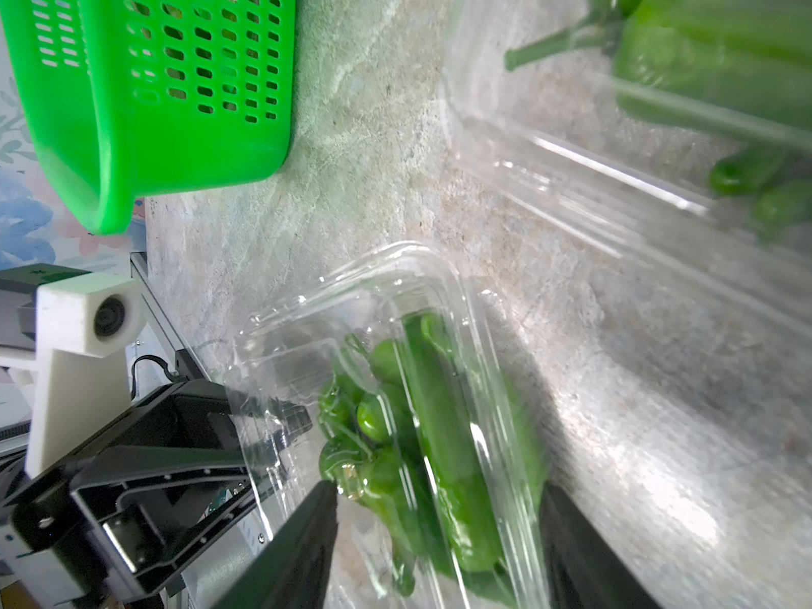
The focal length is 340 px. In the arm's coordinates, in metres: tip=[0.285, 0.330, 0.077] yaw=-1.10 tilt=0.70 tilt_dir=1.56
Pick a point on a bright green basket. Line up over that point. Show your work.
Bright green basket: at (155, 87)
Going straight down, the gripper lands at: (536, 410)
Gap right in the image ≈ -0.143 m
Gap up in the image ≈ 0.127 m
Image right, in the arm's axes = (cos(yaw), sin(yaw)) = (cos(-1.10), sin(-1.10)) = (0.454, -0.891)
Image up, in the arm's axes = (-sin(yaw), cos(yaw)) = (0.891, 0.454)
Move = gap right × image right + gap up × image up = -0.143 × (0.454, -0.891) + 0.127 × (0.891, 0.454) = (0.048, 0.185) m
Target = tip + move = (0.285, 0.330) + (0.048, 0.185) = (0.333, 0.515) m
Length of the move = √(0.048² + 0.185²) = 0.191 m
Lined up already (within 0.02 m)? 0.191 ≥ 0.02, so no
